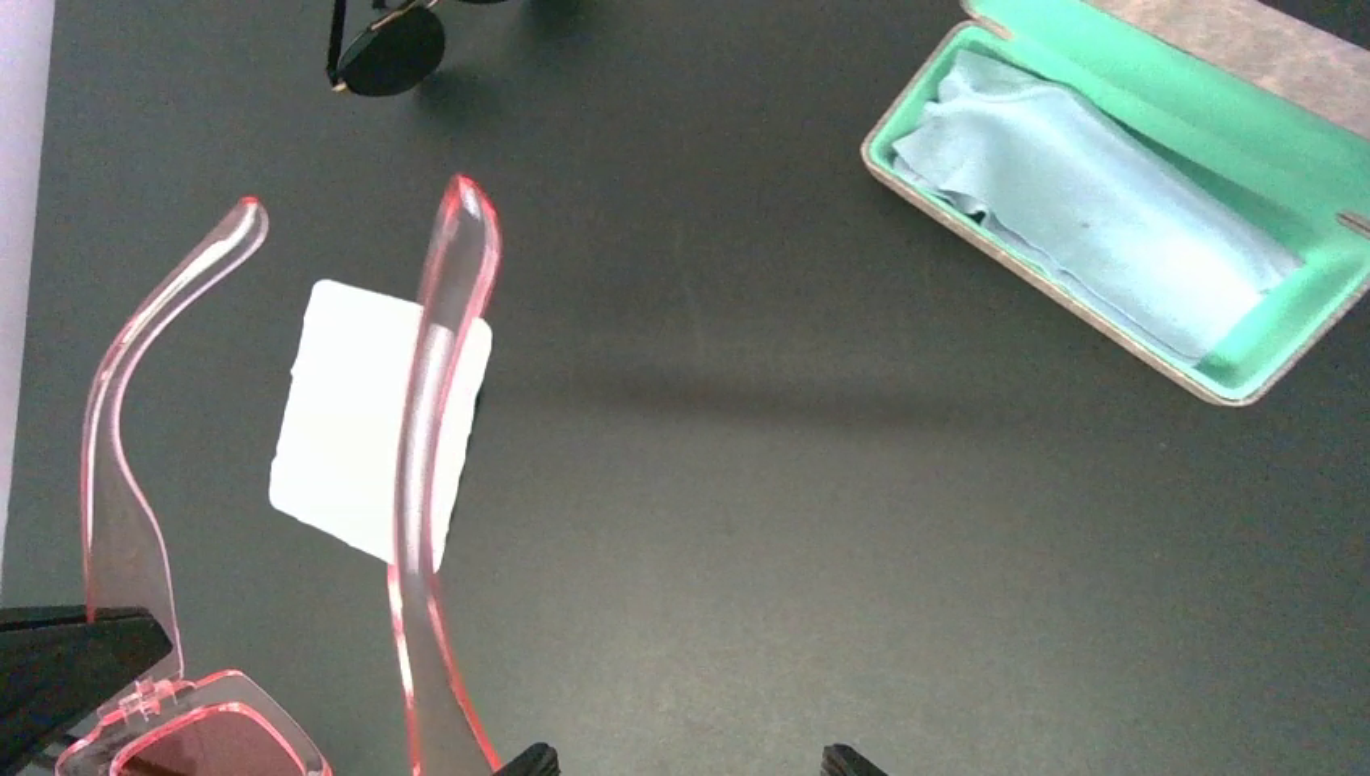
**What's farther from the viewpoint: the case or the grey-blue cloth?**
grey-blue cloth

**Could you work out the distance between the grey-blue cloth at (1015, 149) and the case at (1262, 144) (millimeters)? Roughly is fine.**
71

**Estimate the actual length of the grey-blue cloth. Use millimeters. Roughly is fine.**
130

